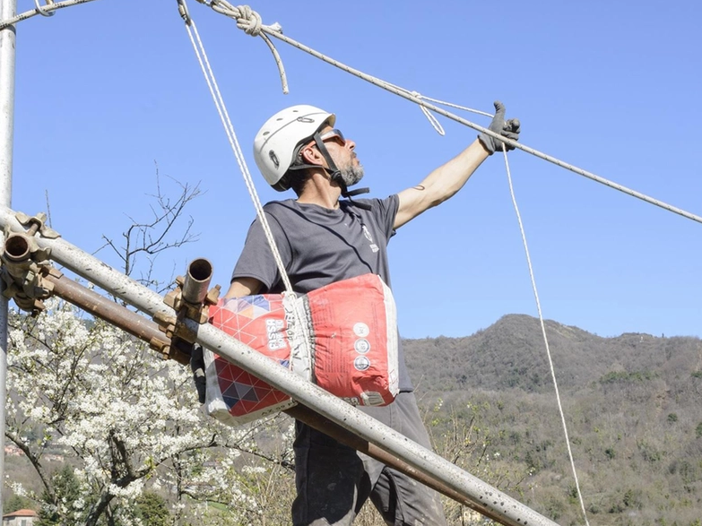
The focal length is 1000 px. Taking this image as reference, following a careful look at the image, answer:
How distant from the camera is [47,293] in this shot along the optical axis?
2.86 metres

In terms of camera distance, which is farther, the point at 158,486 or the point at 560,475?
the point at 560,475

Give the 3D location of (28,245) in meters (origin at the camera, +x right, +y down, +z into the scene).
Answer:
(-0.87, -0.04, 2.72)

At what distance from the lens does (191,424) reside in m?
13.6

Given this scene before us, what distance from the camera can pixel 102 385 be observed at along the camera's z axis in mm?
12897

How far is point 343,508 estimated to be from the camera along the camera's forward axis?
350 cm

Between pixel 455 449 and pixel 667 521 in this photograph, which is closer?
pixel 455 449

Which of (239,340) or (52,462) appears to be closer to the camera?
(239,340)

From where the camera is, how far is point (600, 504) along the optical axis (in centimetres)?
7361

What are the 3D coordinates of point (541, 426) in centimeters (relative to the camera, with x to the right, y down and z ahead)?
(1434, 1238, 7431)

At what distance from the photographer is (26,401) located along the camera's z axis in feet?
42.0

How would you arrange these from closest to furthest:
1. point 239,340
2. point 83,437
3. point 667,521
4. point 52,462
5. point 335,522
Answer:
point 239,340 < point 335,522 < point 83,437 < point 52,462 < point 667,521

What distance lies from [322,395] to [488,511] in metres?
0.67

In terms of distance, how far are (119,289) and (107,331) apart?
1058 centimetres

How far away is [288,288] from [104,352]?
10.5m

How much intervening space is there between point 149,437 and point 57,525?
1746 millimetres

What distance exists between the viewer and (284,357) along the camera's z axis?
302 centimetres

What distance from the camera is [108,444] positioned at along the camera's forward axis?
1290cm

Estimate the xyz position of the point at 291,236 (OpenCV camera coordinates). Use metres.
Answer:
(-0.21, -0.10, 3.66)

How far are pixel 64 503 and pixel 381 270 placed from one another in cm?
1022

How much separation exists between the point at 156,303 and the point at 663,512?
74668 millimetres

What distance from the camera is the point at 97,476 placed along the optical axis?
1265 centimetres

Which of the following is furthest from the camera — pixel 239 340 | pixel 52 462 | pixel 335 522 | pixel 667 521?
pixel 667 521
